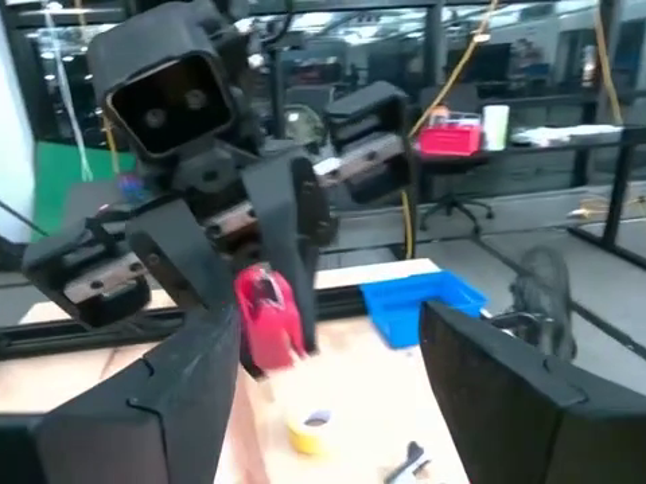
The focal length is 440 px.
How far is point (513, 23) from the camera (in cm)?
381.2
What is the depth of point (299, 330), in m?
0.141
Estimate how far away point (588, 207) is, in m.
3.877
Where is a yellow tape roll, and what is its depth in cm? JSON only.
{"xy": [308, 424], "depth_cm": 49.1}
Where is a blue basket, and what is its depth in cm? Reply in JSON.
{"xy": [396, 296], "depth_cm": 70.1}
